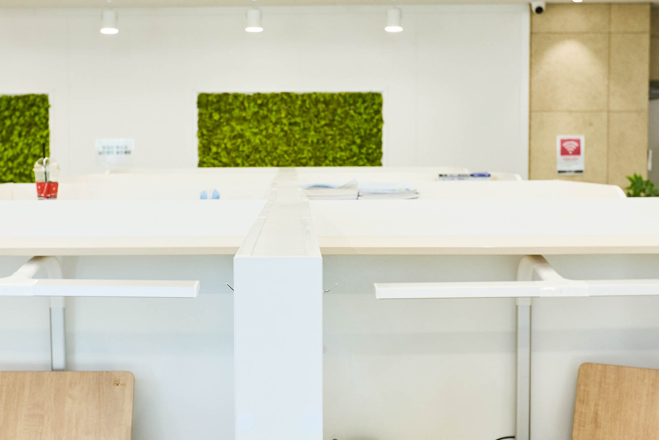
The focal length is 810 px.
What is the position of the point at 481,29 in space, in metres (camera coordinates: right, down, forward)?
(1.69, -2.12, 9.14)

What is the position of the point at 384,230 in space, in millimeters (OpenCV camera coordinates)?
(159, 31, 2402)

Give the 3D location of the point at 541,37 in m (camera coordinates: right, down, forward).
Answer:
(2.34, -2.03, 9.16)

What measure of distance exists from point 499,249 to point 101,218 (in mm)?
1145

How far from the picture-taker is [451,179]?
5.01m

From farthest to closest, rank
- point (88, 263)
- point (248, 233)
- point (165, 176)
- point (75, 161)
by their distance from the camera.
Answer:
point (75, 161)
point (165, 176)
point (88, 263)
point (248, 233)

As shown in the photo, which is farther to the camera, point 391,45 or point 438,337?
point 391,45

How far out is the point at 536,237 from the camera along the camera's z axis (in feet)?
7.30

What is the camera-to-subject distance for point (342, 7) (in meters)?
9.02

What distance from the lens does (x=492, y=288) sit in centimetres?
189

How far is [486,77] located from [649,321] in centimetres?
706

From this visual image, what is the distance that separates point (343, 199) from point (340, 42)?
21.8 feet

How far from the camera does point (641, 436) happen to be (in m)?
2.28

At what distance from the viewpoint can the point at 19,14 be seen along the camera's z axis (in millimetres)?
8860

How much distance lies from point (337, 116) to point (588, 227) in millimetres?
6845

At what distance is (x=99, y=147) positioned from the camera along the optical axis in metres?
9.03

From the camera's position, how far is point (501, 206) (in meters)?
2.45

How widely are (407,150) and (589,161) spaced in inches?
80.7

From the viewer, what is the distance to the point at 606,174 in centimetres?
936

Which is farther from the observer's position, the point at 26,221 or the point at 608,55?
the point at 608,55

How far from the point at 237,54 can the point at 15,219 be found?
6952 mm

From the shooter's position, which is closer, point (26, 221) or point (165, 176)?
point (26, 221)

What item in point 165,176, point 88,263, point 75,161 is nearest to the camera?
point 88,263
